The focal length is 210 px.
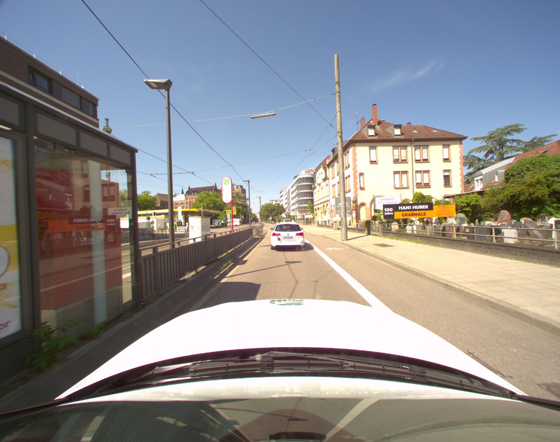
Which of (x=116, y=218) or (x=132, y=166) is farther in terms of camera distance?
(x=132, y=166)

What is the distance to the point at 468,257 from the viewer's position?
650 centimetres

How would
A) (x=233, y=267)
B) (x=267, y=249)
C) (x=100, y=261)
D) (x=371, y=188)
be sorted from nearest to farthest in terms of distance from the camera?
(x=100, y=261) < (x=233, y=267) < (x=267, y=249) < (x=371, y=188)

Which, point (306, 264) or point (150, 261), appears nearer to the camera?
point (150, 261)

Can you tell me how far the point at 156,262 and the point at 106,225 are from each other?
1.23 metres

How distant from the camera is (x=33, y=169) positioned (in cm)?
202

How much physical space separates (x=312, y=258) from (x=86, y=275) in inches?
260

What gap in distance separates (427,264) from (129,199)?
24.1 feet

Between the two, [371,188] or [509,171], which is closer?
[509,171]

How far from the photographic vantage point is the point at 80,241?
2.56 meters

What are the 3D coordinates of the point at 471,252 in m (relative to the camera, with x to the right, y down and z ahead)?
(6.45, 1.11, 7.22)

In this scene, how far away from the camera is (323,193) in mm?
44983

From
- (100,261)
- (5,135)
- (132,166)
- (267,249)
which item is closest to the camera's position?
(5,135)

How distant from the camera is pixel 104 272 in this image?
2826 mm

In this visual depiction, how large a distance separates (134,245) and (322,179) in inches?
1729

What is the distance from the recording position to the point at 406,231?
12165 millimetres

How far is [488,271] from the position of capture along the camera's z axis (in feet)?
16.7

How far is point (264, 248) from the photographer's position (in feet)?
36.6

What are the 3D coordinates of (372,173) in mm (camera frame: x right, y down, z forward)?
(11311, -5782, 26682)

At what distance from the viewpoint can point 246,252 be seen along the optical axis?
946cm

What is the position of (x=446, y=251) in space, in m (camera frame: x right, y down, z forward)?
(6.06, 1.16, 7.80)

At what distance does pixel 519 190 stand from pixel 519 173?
2222 millimetres

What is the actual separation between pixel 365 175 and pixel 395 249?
19.9m
